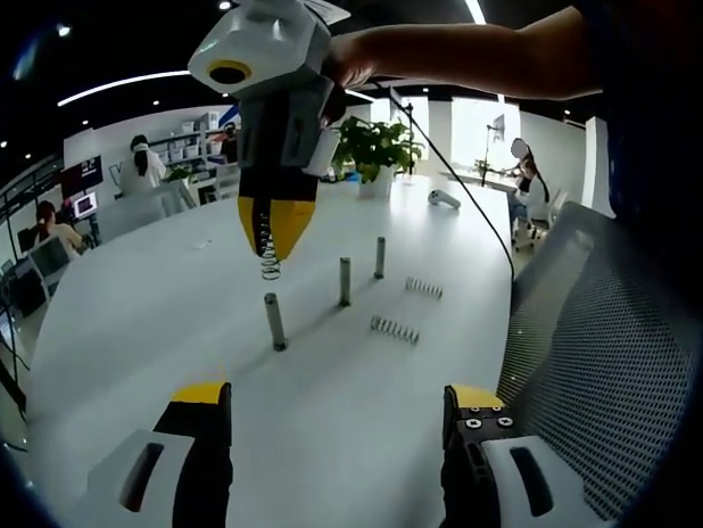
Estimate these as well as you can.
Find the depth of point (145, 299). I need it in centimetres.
27.2 centimetres
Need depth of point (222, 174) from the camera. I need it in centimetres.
268.3 centimetres
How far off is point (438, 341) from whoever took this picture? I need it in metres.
0.223 metres
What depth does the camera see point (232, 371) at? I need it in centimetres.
18.2 centimetres
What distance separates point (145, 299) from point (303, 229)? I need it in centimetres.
32.0 centimetres
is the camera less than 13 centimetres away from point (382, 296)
no
